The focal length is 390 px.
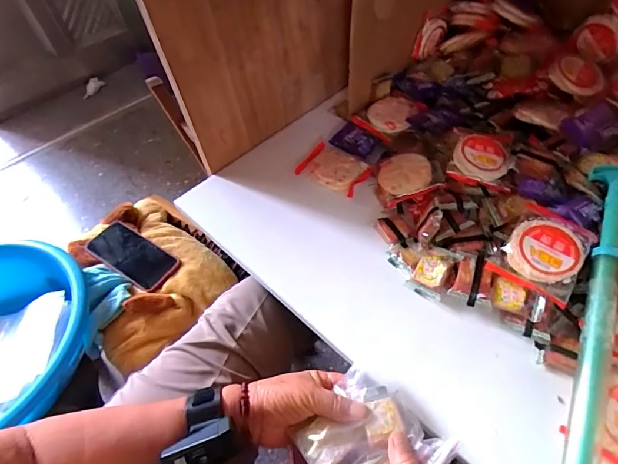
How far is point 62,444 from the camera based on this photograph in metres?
0.347

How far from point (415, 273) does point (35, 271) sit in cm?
61.8

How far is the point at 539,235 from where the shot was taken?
1.558 feet

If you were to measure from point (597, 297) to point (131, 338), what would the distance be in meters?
0.594

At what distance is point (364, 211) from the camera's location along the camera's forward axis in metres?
0.588

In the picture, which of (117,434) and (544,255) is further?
(544,255)

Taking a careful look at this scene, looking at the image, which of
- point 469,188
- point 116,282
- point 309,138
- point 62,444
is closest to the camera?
point 62,444

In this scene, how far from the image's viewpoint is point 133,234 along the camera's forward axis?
2.269 ft

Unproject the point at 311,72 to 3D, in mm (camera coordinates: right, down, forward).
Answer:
(5, -306, 745)

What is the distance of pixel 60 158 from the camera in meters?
1.384

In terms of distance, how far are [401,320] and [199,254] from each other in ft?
1.158

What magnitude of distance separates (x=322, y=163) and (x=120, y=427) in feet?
1.474

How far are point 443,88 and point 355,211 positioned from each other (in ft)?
1.082

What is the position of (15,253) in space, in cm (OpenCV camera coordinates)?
(-49.1, 3.6, 64.7)

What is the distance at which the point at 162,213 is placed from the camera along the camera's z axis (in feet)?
2.460

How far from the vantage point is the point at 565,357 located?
43.8 centimetres

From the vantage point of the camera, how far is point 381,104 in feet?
2.367

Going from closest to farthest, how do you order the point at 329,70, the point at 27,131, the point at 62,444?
the point at 62,444, the point at 329,70, the point at 27,131

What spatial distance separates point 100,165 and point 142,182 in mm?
197

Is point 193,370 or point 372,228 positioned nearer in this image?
point 193,370

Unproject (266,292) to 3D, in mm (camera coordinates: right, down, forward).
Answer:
(-59, 85, 538)

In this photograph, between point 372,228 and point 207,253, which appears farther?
point 207,253

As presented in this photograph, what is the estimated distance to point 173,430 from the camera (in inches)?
14.74
